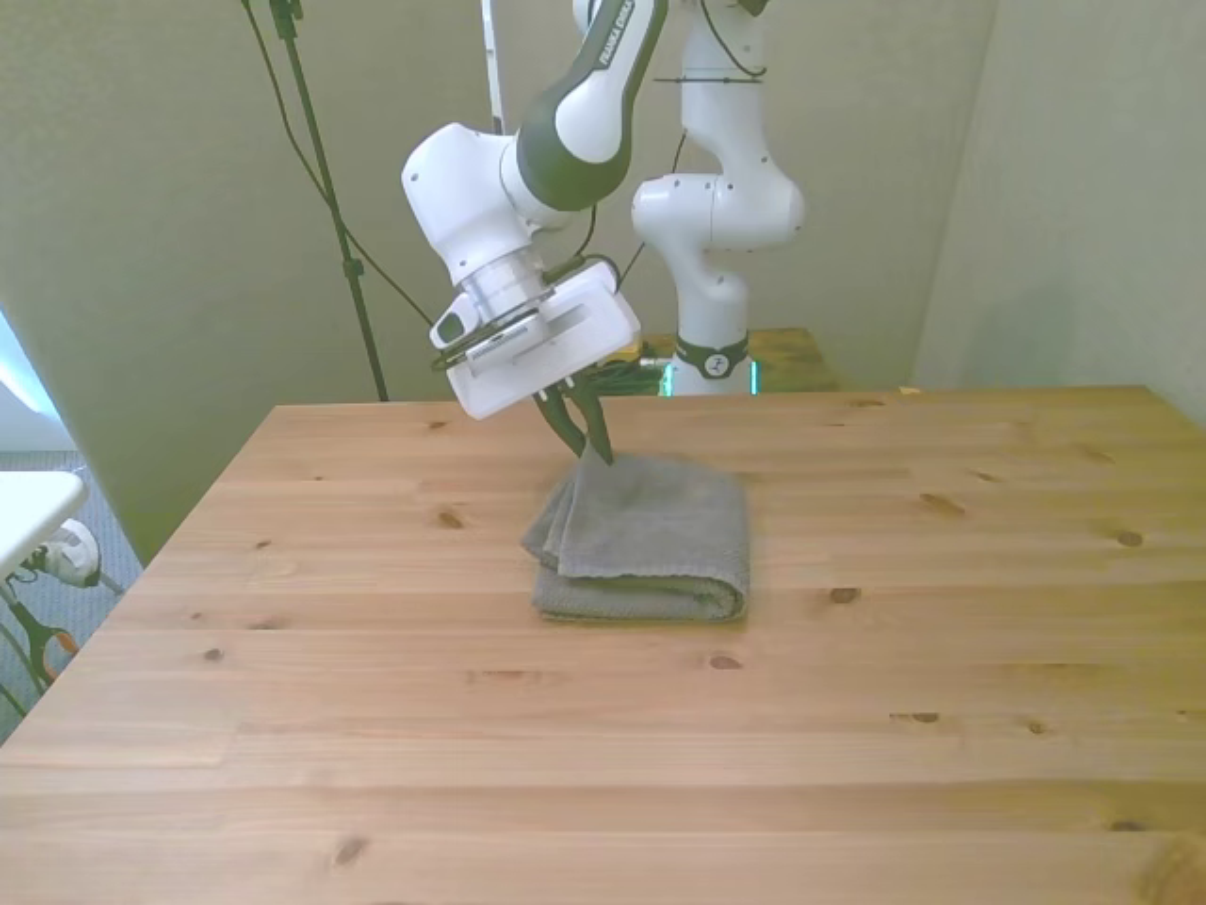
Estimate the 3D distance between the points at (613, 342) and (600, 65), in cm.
23.9
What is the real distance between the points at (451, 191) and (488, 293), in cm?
9.4
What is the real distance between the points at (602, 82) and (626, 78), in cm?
2.8
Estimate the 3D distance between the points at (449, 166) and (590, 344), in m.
0.201
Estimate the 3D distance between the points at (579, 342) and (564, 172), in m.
0.153
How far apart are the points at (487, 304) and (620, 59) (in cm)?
24.6
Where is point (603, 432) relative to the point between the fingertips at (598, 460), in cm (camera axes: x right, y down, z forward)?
0.6, -2.9, -1.1
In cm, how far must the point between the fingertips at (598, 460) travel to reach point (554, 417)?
6.4
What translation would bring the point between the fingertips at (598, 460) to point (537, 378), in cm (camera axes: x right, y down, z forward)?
-5.9, -8.2, -3.4
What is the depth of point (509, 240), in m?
0.685
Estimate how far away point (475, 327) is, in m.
0.707
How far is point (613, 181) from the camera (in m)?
0.650
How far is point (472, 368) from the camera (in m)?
0.748
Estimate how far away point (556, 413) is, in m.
0.745
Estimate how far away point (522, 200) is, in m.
0.690
